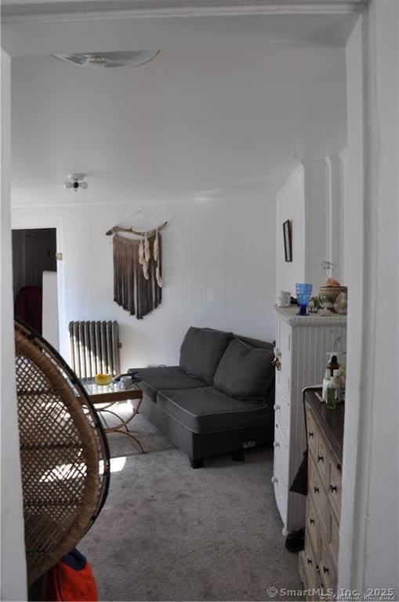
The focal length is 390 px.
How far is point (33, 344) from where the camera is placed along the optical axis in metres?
0.89

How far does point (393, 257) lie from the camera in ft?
2.54

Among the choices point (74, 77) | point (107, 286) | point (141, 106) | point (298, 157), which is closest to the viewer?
point (74, 77)

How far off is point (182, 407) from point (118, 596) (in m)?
1.52

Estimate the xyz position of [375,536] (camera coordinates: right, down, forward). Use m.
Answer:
(0.36, 0.48, 0.80)

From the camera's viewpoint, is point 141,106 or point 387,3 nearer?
point 387,3

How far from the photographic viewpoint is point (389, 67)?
2.52 feet

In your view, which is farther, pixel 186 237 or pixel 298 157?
pixel 186 237

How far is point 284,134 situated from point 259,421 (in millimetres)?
2157

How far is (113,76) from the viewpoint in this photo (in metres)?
1.78

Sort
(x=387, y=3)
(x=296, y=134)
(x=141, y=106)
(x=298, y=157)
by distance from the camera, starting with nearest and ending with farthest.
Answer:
1. (x=387, y=3)
2. (x=141, y=106)
3. (x=296, y=134)
4. (x=298, y=157)

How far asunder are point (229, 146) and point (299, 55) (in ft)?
3.98

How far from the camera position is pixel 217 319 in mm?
4914

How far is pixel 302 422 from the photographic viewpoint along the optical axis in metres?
2.09

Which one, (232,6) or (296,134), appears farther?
(296,134)

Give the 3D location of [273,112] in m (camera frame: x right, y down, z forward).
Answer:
(0.42, -1.07, 2.21)

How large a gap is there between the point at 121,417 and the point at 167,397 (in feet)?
2.96

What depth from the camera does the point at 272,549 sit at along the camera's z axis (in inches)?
82.3

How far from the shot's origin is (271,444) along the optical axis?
3352 mm

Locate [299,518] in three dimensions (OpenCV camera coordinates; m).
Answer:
(0.54, 1.17, 2.11)

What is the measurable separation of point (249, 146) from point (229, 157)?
12.7 inches

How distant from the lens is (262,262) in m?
4.82

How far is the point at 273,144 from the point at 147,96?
1113 millimetres
